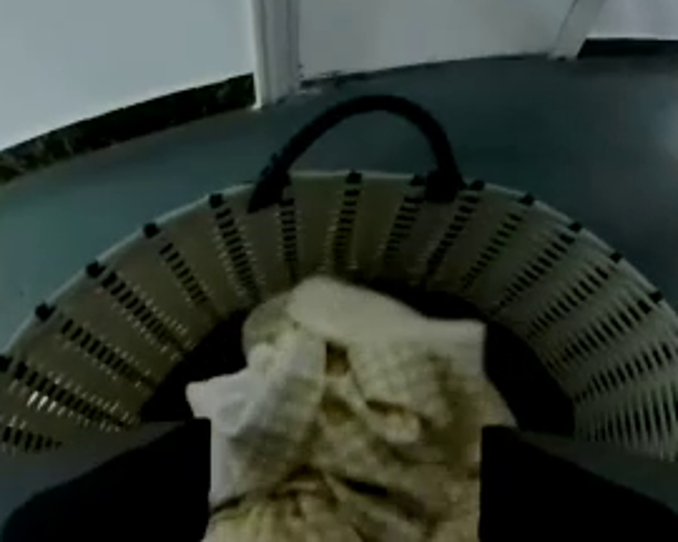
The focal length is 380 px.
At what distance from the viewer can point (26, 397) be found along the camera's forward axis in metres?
0.187

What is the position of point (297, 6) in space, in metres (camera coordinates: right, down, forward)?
(-0.088, -0.543, 0.674)

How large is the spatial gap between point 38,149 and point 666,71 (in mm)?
2179

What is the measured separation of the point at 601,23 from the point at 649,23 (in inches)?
13.55

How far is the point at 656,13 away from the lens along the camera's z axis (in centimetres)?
101.1

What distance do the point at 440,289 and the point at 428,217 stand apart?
10.9 cm

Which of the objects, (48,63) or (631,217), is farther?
(631,217)

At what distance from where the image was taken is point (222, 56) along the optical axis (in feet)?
2.316

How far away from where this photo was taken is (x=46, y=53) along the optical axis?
0.535 metres

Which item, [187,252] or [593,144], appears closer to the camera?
[187,252]

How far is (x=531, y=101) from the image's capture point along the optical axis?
3.050ft

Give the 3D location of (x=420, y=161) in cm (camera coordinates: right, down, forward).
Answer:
(17.8, -23.8, 79.4)

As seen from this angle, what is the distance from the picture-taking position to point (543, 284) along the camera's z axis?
0.997 ft

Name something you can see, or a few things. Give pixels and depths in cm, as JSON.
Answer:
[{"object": "basket", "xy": [608, 297], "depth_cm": 26.3}, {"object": "black handle", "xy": [375, 104], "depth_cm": 17.9}]

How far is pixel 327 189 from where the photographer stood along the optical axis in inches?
9.67

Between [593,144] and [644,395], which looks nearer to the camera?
[644,395]

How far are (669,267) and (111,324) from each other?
3.497 feet

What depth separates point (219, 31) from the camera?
657 millimetres
